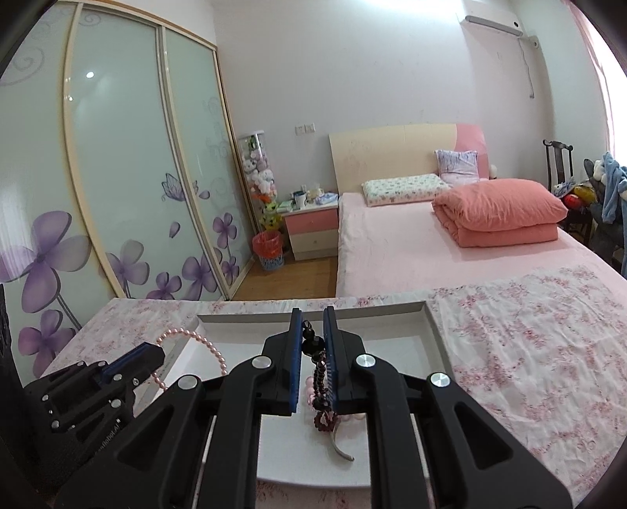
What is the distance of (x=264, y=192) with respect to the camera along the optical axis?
2.053 metres

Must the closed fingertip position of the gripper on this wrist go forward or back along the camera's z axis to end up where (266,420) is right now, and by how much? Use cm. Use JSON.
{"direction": "forward", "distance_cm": 7.2}

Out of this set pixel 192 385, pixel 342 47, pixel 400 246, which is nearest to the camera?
pixel 192 385

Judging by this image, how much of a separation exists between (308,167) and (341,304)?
1968 mm

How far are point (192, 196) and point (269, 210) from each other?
0.770 meters

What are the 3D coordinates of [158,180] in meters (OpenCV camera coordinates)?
(-0.903, -0.433, 1.159)

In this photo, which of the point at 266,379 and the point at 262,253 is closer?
the point at 266,379

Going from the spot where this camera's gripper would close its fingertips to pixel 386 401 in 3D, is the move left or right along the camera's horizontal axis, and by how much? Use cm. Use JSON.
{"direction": "right", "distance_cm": 1.9}

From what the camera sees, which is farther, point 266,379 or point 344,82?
point 344,82

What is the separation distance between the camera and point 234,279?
1888 millimetres

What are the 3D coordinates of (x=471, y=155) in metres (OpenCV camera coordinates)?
(1.408, -0.878, 1.684)

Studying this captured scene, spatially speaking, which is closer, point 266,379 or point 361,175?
point 266,379

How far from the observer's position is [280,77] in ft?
5.752

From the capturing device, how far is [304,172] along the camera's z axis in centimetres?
213.7

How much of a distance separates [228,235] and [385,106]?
1758mm

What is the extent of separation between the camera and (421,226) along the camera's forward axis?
4.127 ft

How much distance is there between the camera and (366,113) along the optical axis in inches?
72.01

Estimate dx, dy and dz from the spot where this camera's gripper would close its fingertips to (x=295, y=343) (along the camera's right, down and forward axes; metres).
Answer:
(-0.008, -0.002, -0.040)

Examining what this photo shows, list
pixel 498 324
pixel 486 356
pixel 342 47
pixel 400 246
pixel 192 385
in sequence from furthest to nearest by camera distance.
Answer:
pixel 342 47
pixel 400 246
pixel 498 324
pixel 486 356
pixel 192 385

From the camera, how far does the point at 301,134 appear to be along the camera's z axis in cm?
198.5

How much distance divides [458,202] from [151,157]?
65.13 inches

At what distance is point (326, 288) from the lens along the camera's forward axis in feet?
5.560

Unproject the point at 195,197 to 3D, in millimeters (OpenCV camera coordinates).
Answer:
(-795, -383, 1463)

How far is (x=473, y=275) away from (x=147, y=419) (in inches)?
40.05

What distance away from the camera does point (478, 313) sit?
0.267m

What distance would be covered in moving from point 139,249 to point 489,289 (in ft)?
4.452

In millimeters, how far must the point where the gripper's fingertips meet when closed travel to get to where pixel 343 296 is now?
786
